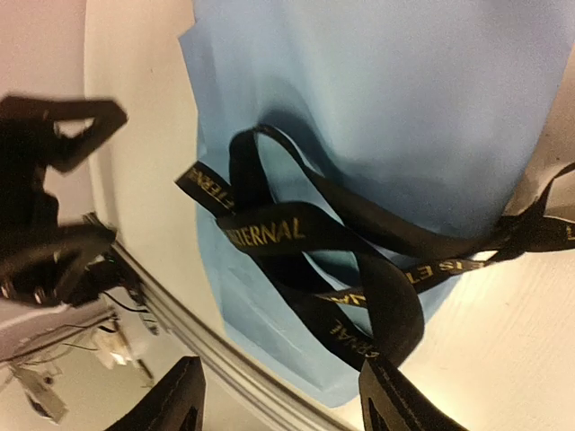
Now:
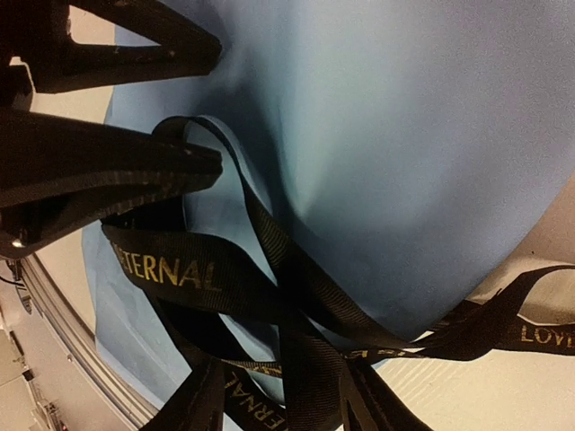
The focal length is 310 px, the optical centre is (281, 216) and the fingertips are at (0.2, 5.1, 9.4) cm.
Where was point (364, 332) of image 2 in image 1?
[423, 246]
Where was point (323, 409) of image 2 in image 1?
[404, 319]
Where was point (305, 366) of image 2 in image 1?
[383, 281]
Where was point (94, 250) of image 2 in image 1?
[212, 249]
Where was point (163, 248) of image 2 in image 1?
[261, 217]
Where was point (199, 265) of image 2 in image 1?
[287, 223]
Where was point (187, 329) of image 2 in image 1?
[289, 279]
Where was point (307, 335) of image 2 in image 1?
[376, 257]
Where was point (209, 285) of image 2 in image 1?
[297, 234]
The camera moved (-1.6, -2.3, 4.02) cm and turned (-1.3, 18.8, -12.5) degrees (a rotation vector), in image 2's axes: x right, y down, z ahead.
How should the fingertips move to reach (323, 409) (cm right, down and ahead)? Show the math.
Match in image 1: (404, 319)
Lens distortion: too large to triangulate
Depth ≈ 10.0 cm
Right of the camera ≈ 1.6 cm
Down from the camera ≈ 7.3 cm
Offset = (right, down, depth) − fingertips = (1.6, 7.3, 10.0) − (0.2, 5.1, 9.4) = (1.4, 2.2, 0.6) cm
Is that point where the fingertips would close? no
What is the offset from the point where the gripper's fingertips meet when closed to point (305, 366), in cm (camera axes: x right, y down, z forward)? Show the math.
Match in image 1: (383, 281)
Lens distortion: too large to triangulate
Depth ≈ 9.9 cm
Right of the camera ≈ 0.9 cm
Down from the camera ≈ 5.3 cm
Offset = (right, down, depth) − fingertips = (0.9, 5.3, 9.9) − (0.2, 5.1, 9.4) = (0.7, 0.2, 0.5) cm
Is that point where the fingertips would close? yes
